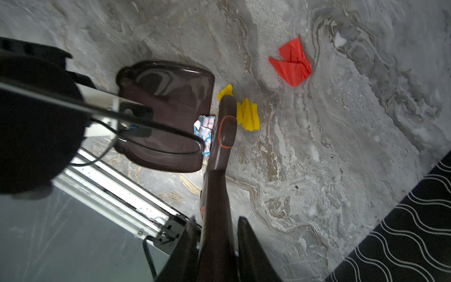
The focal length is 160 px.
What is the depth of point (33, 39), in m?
0.254
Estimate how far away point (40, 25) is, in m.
0.251
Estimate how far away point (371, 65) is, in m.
0.264
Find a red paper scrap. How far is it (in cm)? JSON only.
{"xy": [293, 69], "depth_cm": 24.3}
